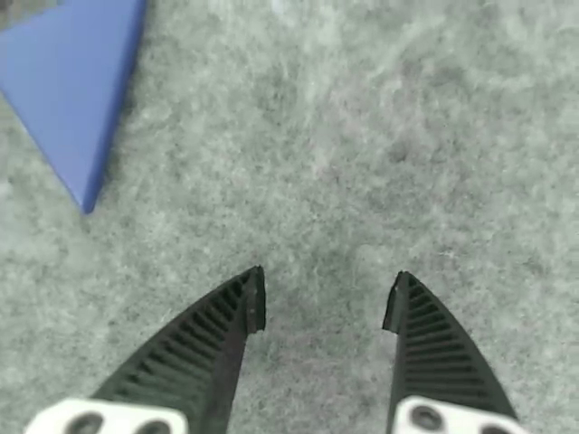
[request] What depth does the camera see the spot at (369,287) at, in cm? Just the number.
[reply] 13.4
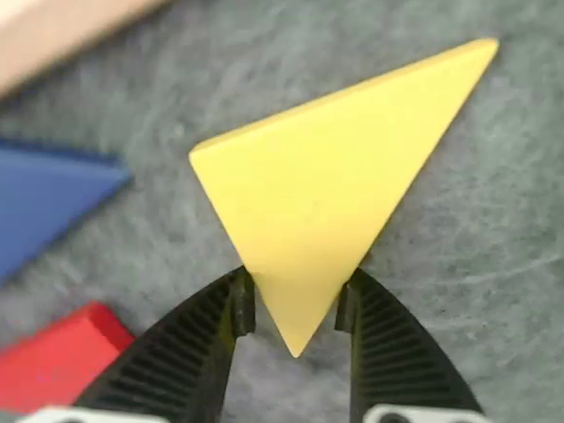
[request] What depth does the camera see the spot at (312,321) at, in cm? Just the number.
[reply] 12.6
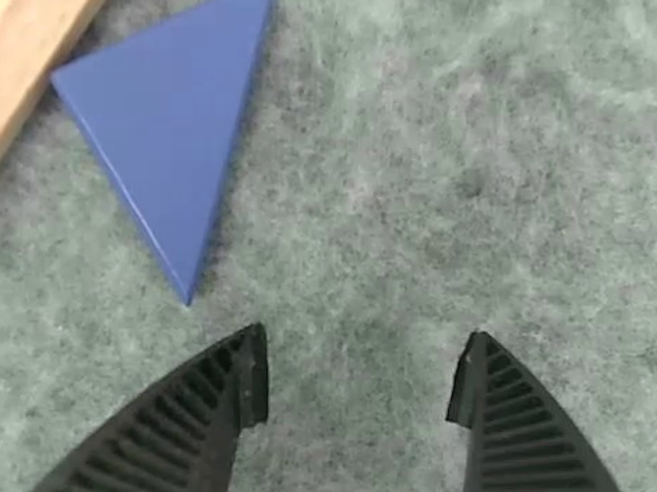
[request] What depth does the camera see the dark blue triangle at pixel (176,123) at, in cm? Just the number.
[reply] 11.4
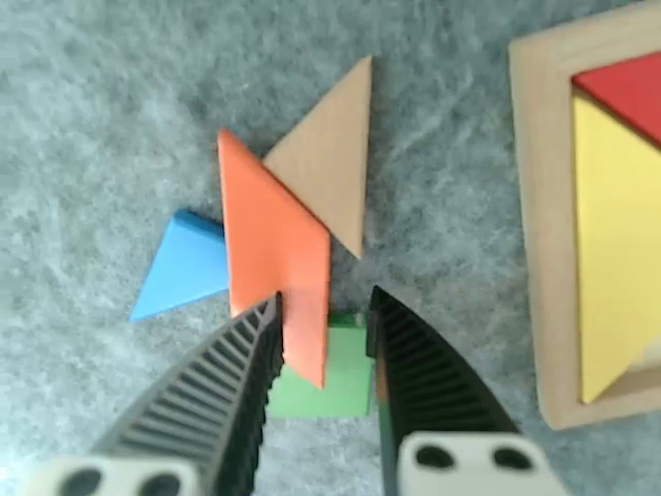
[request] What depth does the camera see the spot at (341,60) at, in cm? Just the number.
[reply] 10.4
